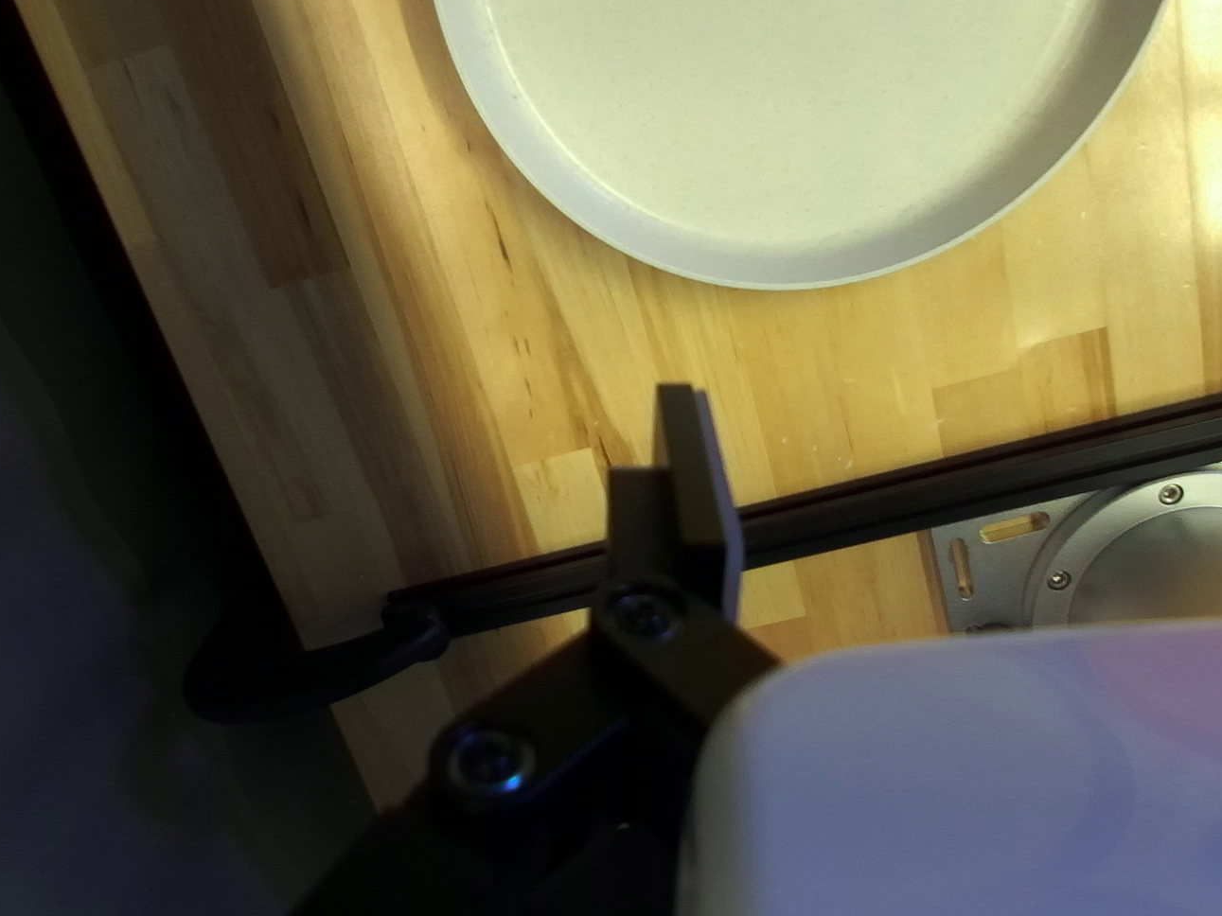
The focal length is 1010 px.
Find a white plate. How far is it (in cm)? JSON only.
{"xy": [788, 77], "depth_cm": 36.1}
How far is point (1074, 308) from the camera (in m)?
0.392
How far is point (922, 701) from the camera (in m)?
0.074
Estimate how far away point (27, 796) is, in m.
0.384
